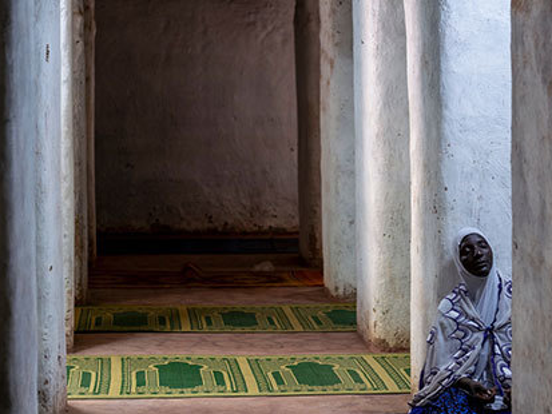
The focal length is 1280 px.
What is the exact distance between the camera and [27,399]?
4657mm

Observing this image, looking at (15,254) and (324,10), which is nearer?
(15,254)

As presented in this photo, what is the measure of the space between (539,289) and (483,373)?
194 centimetres

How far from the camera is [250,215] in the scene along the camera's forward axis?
17039mm

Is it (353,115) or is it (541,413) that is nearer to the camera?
(541,413)

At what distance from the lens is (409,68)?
767 centimetres

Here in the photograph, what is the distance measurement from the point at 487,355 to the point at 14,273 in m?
2.89

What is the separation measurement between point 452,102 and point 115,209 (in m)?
10.4

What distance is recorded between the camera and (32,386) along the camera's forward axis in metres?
4.80

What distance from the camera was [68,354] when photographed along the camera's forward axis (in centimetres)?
882

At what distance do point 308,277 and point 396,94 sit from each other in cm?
415

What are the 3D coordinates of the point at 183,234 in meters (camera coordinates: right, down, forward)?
(-1.21, 0.36, 16.95)

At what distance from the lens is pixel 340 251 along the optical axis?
1108 centimetres

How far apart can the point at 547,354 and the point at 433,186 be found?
108 inches

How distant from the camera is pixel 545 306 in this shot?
14.7ft

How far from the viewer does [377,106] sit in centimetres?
881

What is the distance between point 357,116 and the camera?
32.9 feet

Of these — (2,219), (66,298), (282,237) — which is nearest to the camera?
(2,219)

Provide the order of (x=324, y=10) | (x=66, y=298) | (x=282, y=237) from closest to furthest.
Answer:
(x=66, y=298), (x=324, y=10), (x=282, y=237)

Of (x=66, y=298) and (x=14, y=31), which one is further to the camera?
(x=66, y=298)

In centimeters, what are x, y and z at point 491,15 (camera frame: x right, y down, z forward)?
(119, -106, 703)

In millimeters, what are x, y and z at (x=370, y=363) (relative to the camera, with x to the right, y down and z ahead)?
(631, 1044, 8490)

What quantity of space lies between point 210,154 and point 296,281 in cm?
492
